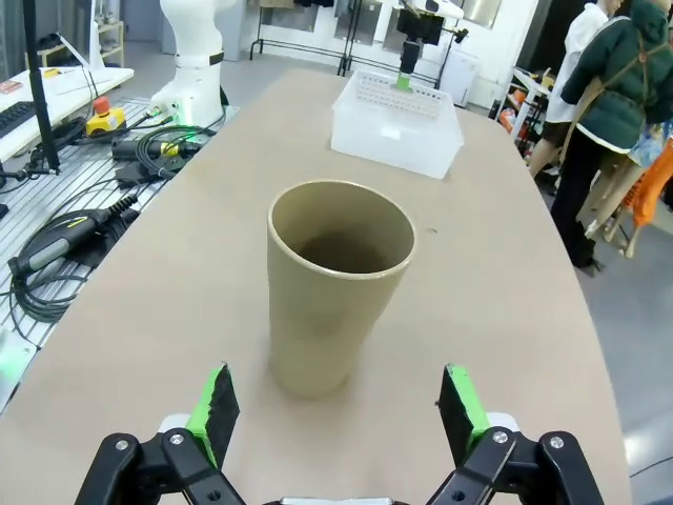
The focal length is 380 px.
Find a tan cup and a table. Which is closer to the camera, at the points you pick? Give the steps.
Tan cup: at (339, 285), depth: about 18.8 cm
Table: at (505, 317), depth: about 40.4 cm
Comparison: 18.8 < 40.4
Closer to the camera: tan cup
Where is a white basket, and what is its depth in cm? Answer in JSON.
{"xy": [399, 126], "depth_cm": 55.0}
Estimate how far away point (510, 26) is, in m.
3.033
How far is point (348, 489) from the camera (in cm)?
25.0
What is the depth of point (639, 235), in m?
2.590
